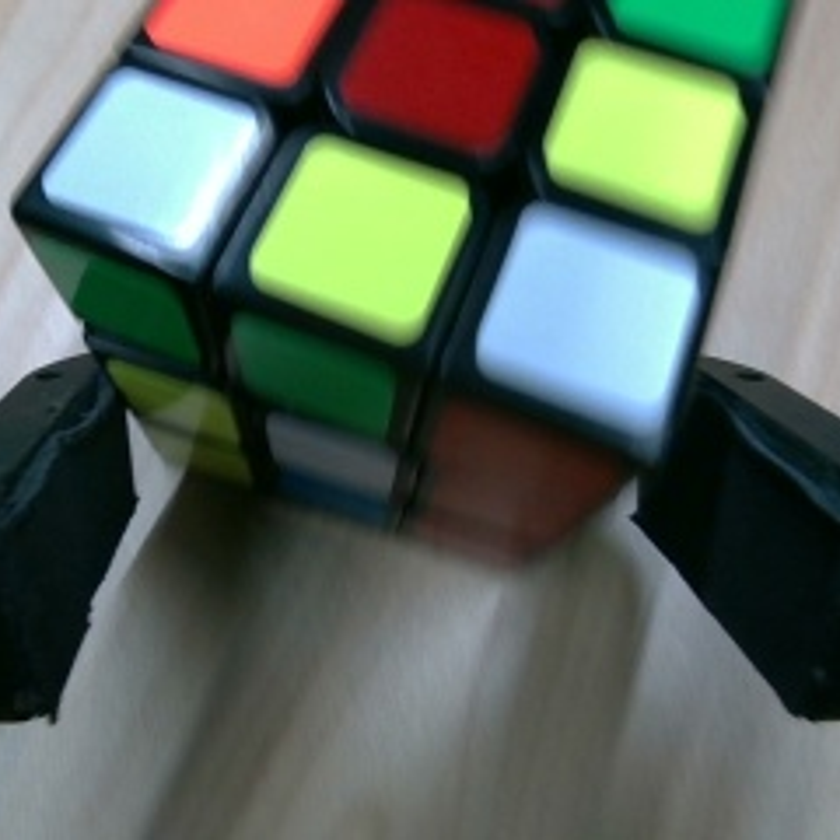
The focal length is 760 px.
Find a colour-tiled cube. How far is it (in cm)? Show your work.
Pixel: (376, 201)
Opposite edges: (63, 134), (708, 297)
Size in pixels = √((708 − 63)² + (297 − 134)²) = 665 px
True size ≈ 5.6 cm
Depth = focal length × true size / size in pixels = 760 × 5.6 / 665 = 6.4 cm
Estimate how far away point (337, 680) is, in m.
0.102
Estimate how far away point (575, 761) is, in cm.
9.9
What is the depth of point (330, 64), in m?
0.067
